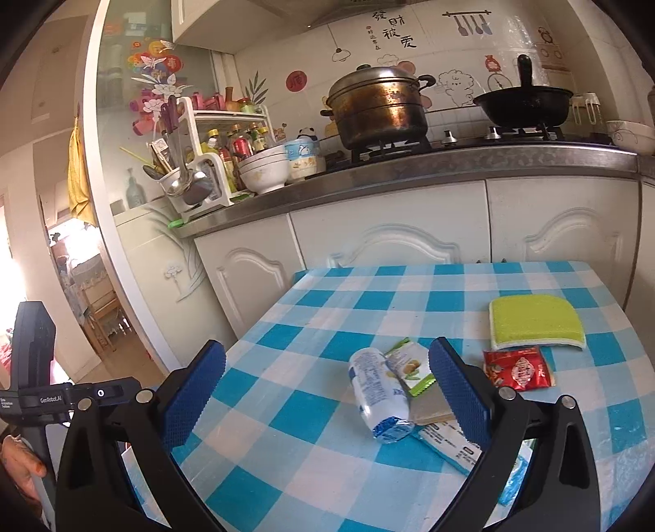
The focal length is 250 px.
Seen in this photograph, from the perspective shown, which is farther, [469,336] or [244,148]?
[244,148]

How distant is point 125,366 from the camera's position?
147.8cm

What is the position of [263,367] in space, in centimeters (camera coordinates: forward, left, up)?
(30.7, 8.6, -12.7)

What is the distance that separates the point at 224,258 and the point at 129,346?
2094mm

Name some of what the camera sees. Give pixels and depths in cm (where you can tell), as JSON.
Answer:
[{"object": "red sachet", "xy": [518, 368], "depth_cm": 17.6}, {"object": "black wok", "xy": [524, 104]}, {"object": "pot", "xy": [379, 109], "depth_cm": 50.4}, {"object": "blue checked tablecloth", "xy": [311, 413], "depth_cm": 22.3}, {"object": "green snack packet", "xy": [409, 364], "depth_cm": 22.5}, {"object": "yellow-green sponge", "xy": [534, 321], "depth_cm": 21.5}]

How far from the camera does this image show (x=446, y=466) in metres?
0.14

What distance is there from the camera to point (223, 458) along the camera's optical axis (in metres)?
0.18

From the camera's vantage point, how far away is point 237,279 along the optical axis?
2.375ft

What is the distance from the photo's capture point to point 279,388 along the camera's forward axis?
265mm

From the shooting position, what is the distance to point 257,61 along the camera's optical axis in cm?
85.7

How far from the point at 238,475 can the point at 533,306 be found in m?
0.37

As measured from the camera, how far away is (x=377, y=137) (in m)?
0.54

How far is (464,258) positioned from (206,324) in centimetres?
86.7

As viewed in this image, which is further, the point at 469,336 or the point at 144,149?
the point at 144,149

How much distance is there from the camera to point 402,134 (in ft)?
1.76

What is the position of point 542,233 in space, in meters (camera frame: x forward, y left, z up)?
(0.341, -0.396, 0.070)

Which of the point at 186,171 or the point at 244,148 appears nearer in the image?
the point at 186,171

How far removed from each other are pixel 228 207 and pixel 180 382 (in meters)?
0.59
